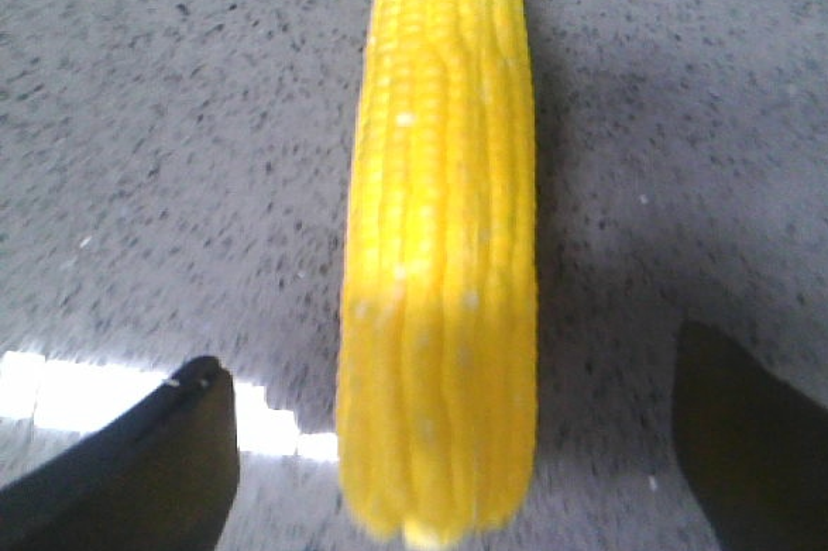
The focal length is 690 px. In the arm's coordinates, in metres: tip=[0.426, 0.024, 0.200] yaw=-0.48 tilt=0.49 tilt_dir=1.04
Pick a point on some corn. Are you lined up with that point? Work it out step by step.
Corn: pixel (437, 355)
Going straight down, the gripper lands at: (458, 377)
Error right in the picture ≈ -0.005 m
Error up in the picture ≈ 0.005 m
Picture right, in the arm's axes = (cos(yaw), sin(yaw)) = (cos(-0.48), sin(-0.48)) = (0.887, -0.462)
Picture up, in the arm's axes = (-sin(yaw), cos(yaw)) = (0.462, 0.887)
Move = error right × picture right + error up × picture up = -0.005 × (0.887, -0.462) + 0.005 × (0.462, 0.887) = (-0.002, 0.007) m
Target = tip + move = (0.426, 0.024) + (-0.002, 0.007) = (0.424, 0.031) m
Distance to move = √((-0.002)² + 0.007²) = 0.007 m
Lined up (within 0.02 m)? 0.007 < 0.02, so yes
